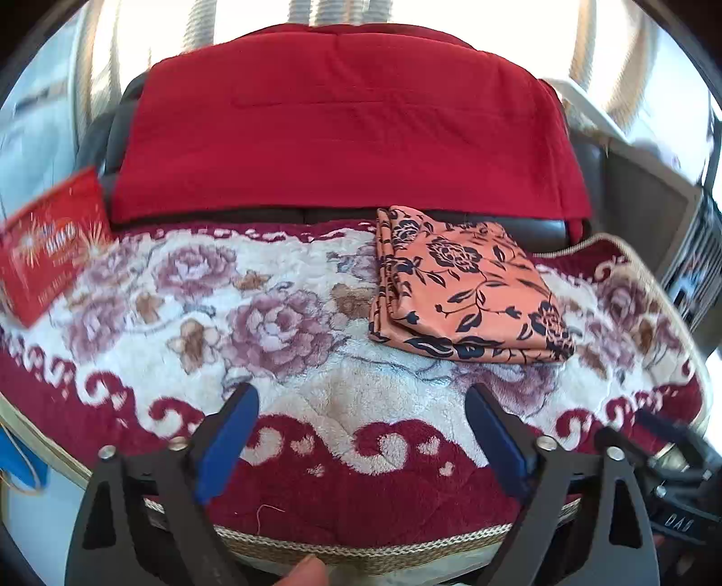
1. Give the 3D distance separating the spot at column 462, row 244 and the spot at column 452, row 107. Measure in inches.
Around 15.2 in, point to point.
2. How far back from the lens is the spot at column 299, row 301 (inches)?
Its depth is about 12.9 in.
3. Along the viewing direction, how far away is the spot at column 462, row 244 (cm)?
I'd estimate 37.0 cm.
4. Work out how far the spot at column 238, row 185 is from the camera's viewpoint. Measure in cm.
49.7 cm or so.
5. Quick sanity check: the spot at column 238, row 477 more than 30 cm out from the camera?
No
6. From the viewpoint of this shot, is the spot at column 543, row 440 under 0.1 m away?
Yes
